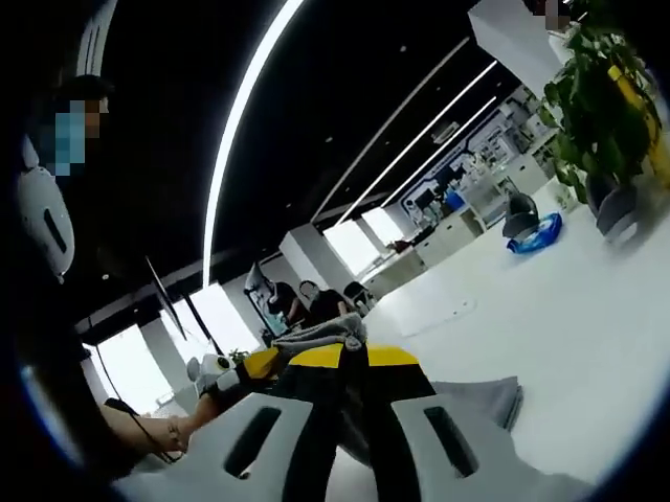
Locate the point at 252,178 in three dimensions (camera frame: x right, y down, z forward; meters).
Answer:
(-1.341, -0.932, 2.843)

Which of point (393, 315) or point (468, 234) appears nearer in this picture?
point (393, 315)

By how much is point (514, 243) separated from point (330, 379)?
1.961 feet

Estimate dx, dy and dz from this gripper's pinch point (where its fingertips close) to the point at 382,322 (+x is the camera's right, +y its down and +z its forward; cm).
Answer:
(13.2, 26.7, 73.2)

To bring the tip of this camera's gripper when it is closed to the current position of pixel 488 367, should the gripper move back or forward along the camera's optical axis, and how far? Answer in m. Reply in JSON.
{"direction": "forward", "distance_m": 0.111}

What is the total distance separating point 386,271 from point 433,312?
2.84 meters

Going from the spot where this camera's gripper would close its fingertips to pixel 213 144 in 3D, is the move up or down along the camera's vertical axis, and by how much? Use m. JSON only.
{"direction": "up", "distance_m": 1.137}

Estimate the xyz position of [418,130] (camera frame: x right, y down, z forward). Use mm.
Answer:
(1651, -2662, 4507)

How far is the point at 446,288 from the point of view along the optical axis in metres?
0.69

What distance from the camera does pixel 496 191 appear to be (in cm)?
212.9

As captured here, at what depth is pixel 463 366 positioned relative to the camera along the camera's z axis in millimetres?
287

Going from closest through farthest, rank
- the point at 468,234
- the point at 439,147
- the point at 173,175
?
the point at 173,175 < the point at 468,234 < the point at 439,147

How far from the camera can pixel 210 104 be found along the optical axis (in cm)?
146.8

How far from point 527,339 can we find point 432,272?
0.83 metres

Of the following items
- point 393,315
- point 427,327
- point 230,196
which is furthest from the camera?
point 230,196

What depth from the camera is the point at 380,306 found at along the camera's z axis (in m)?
1.15

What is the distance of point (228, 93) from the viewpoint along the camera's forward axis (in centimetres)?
150.3

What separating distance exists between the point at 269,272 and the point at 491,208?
4780mm

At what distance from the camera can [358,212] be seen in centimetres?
538.2

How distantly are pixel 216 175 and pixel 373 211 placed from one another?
4.04 metres

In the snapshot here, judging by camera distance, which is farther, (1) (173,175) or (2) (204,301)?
(2) (204,301)

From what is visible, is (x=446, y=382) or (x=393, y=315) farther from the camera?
(x=393, y=315)

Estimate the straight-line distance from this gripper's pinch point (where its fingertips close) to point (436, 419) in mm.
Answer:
82

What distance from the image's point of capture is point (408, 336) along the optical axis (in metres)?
0.56

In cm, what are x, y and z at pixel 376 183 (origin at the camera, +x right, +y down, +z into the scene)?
(69.5, -146.0, 518.1)

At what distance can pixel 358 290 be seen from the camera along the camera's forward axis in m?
3.48

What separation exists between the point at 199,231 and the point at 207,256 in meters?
0.46
